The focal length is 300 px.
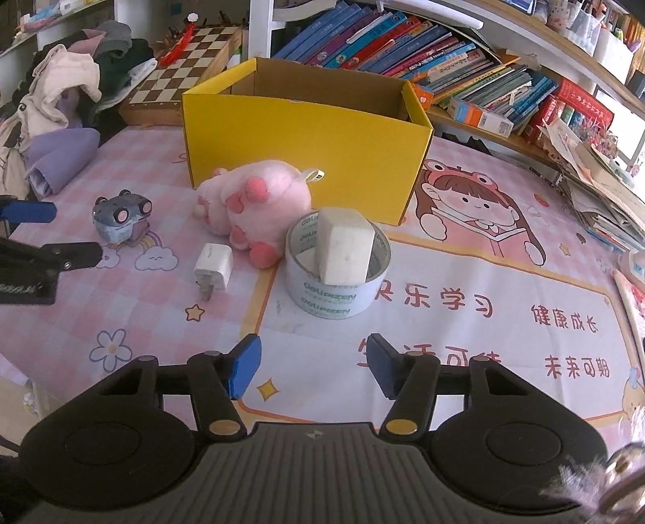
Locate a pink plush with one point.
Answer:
[254, 202]

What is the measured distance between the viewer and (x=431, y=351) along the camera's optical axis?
0.224 meters

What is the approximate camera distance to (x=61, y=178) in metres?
0.299

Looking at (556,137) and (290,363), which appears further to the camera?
(556,137)

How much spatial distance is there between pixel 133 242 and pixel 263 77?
0.319m

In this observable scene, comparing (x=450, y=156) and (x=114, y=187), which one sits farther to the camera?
(x=450, y=156)

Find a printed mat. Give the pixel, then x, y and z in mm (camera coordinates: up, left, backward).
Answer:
[464, 290], at (-22, -149, -270)

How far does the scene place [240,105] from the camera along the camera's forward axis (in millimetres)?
239

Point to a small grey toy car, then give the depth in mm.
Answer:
[121,218], 227 mm

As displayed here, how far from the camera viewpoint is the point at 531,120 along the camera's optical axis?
0.511 metres

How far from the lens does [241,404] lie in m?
0.184

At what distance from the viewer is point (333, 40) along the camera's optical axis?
1.623 ft

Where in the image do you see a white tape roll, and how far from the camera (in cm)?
(338, 302), 21.8 cm

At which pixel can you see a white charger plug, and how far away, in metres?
(213, 268), 0.222 metres

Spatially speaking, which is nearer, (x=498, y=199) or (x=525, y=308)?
(x=525, y=308)

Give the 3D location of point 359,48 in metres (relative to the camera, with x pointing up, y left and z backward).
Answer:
(0.456, -0.096, -0.496)

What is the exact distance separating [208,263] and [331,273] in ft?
0.324

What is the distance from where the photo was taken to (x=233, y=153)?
280 millimetres

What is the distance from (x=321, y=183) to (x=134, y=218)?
0.185 meters

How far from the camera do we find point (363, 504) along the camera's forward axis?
3.5 cm

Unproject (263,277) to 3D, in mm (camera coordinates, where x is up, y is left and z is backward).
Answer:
(-8, 42, -255)

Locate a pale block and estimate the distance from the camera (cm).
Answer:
(343, 250), 18.6 cm

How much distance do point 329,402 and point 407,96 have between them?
0.371 metres
